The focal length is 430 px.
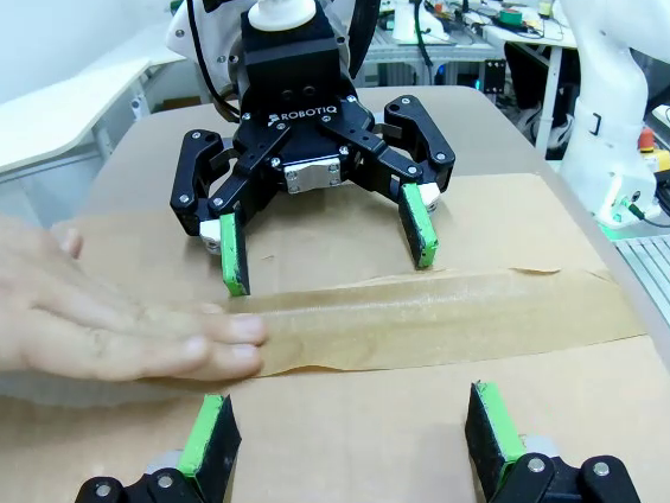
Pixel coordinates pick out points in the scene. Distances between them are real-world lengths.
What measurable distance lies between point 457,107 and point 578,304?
499 mm

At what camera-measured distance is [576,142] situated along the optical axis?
23.28 inches

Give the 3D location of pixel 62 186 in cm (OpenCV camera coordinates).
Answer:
(-89.6, -22.4, 121.2)

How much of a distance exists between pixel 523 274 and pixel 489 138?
1.274ft

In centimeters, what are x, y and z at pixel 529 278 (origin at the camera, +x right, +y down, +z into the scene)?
(9.8, 1.3, 20.2)

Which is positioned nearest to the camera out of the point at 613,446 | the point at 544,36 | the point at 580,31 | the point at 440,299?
the point at 613,446

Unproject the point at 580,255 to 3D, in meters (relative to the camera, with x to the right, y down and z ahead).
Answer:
(0.136, 0.001, 0.212)

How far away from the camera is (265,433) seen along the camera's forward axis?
15.1 cm

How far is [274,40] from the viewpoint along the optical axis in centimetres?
21.1

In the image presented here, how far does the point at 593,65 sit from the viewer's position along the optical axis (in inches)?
20.00

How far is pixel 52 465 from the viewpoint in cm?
13.6

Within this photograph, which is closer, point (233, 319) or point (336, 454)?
point (336, 454)

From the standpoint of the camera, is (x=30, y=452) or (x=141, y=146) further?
(x=141, y=146)

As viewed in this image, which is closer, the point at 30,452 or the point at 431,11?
the point at 30,452

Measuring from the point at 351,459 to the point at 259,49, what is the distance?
0.660 ft

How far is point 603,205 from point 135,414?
0.679 metres

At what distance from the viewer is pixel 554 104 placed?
1.705 metres

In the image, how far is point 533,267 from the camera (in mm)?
209

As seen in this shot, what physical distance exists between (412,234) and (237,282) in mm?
91

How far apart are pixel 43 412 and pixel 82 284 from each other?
73mm

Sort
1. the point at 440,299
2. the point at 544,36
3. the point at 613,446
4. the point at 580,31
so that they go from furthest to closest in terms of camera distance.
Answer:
1. the point at 544,36
2. the point at 580,31
3. the point at 440,299
4. the point at 613,446

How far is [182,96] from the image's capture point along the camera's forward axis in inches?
112.37

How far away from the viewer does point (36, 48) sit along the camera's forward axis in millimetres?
1511
